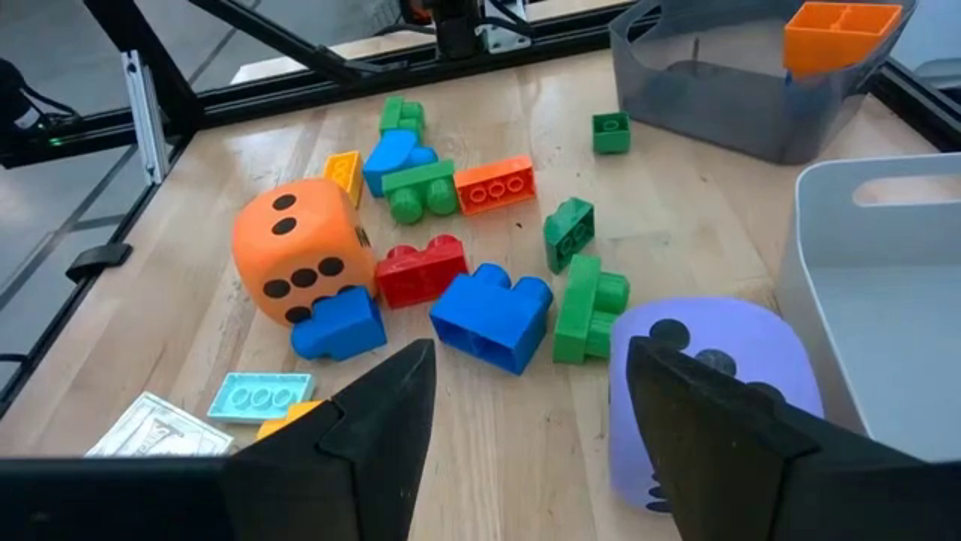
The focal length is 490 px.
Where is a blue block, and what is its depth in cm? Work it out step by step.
Location: (488, 316)
Endpoints: (446, 291), (544, 333)
Span in pixels = √((544 - 446)² + (333 - 291)²) = 107 px
True span ≈ 6.9 cm
Distance = focal length · true span / span in pixels = 490 · 6.9 / 107 = 31.6 cm
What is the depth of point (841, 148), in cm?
38.4
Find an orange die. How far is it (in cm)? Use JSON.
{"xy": [302, 245], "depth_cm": 30.8}
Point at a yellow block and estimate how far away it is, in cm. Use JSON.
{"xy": [341, 167], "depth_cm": 46.5}
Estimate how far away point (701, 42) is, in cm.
50.2
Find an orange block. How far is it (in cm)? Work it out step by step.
Location: (496, 185)
Endpoints: (458, 194), (533, 175)
Span in pixels = √((533 - 458)² + (194 - 175)²) = 77 px
True span ≈ 6.4 cm
Distance = focal length · true span / span in pixels = 490 · 6.4 / 77 = 40.7 cm
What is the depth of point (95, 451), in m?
0.30
